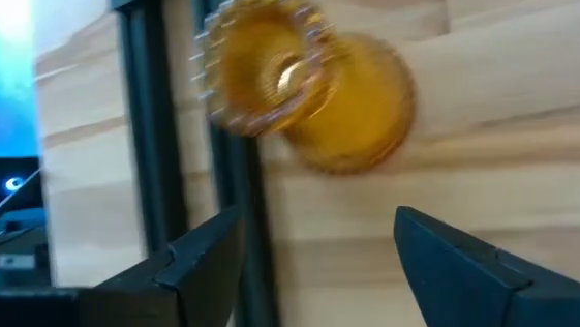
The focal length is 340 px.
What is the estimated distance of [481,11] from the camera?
14.4 centimetres

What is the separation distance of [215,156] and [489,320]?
14.5cm

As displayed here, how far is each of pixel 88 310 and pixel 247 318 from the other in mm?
156

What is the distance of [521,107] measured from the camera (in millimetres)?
140

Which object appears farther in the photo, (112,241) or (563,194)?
(112,241)

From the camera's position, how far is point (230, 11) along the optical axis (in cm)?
9.2

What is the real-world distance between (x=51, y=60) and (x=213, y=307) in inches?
10.16

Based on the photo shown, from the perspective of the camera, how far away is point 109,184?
0.737ft

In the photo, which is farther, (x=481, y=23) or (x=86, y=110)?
(x=86, y=110)

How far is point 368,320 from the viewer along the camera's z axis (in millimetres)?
166

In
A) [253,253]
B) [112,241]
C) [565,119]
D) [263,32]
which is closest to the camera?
[263,32]

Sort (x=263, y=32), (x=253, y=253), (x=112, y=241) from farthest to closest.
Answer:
(x=112, y=241) → (x=253, y=253) → (x=263, y=32)

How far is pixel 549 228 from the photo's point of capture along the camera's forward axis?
13.7 centimetres

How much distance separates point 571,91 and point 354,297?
0.131 m

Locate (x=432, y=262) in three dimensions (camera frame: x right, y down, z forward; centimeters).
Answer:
(3.5, 2.4, 8.3)

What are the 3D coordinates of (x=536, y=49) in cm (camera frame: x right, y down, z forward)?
(10.2, -4.7, 13.7)

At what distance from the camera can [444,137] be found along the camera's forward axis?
0.497 feet

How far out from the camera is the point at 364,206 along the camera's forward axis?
165mm

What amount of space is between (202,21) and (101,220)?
0.149m

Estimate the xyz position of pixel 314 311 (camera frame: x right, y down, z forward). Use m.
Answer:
(0.013, 0.078, 0.176)

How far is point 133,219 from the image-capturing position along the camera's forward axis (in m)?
0.217
